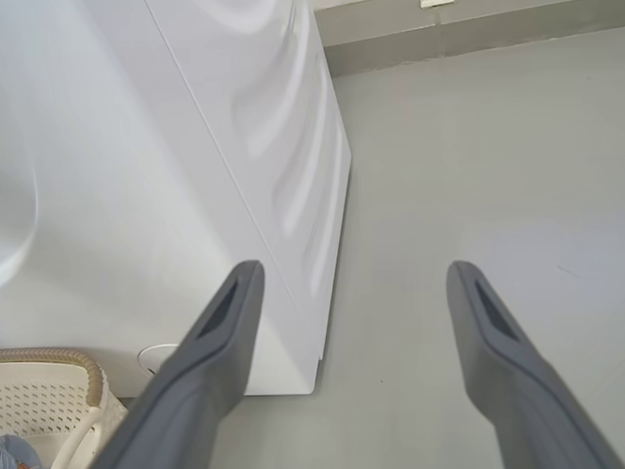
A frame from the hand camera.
The distance between the camera and the white washing machine located at <133, 97> comes out to 24.0 centimetres.
The camera is separated from the surface at <353, 158> by 75.0 centimetres.
Relative to the camera, the surface at <491, 262> sits at a depth of 52.6 centimetres.
In camera coordinates, the surface at <114, 289> has a depth of 36.6 centimetres.
The camera is separated from the surface at <244, 201> by 34.6 centimetres.
Going straight from the surface at <491, 262> to the white washing machine located at <133, 97> covers 42.4 centimetres.
The Euclidean distance from the surface at <446, 166> to the surface at <114, 289> measures 48.1 centimetres.
